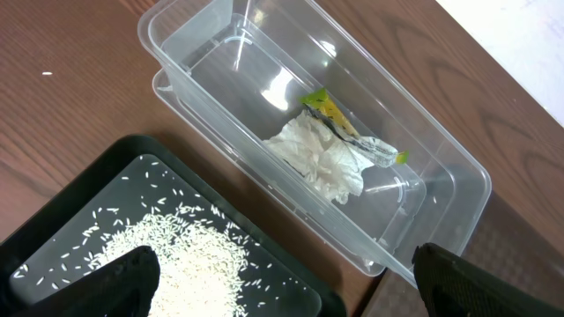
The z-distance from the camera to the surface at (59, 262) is 9.9 inches.
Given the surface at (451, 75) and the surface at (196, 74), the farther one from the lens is the surface at (451, 75).
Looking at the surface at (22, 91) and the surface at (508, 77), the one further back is the surface at (508, 77).
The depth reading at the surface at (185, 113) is 12.1 inches.
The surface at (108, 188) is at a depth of 10.7 inches.
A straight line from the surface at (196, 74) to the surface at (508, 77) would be 18.9 inches long.
